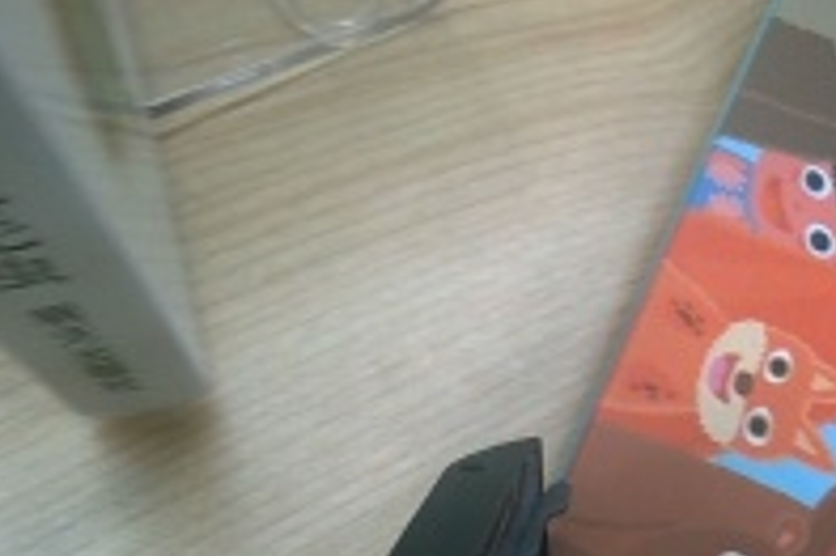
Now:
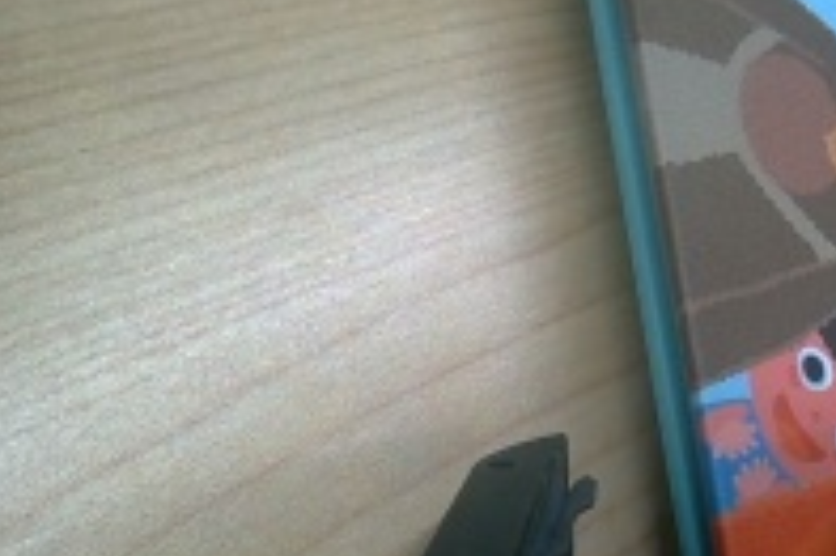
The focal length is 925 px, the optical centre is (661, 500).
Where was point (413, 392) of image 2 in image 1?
out of view
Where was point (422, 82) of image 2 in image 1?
[532, 366]
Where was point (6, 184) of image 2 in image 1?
[241, 503]
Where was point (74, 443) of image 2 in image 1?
out of view
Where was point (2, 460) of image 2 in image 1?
out of view
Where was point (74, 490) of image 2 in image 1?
out of view
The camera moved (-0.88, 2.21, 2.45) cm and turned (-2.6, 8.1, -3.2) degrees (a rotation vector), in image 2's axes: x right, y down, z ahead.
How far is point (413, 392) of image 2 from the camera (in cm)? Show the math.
Match in image 1: out of view, so can't triangulate
Estimated depth ≈ 10.4 cm
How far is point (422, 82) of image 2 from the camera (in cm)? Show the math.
Match in image 1: (532, 366)
Lens distortion: small
Corrected for the turn = (532, 366) rotated by (2.6, -8.1, 3.2) degrees = (403, 307)
Shift in y = 307 − 82 = 225 px
Pixels from centre = 307 − 500 = -193 px
Depth = (focal length × move down − pixels from centre × move ahead) / shift = (925 × 2.21 − (-193) × 2.45) / 225 = (2044.25 − (-472.85)) / 225 = 2517.1 / 225 = 11.2 cm
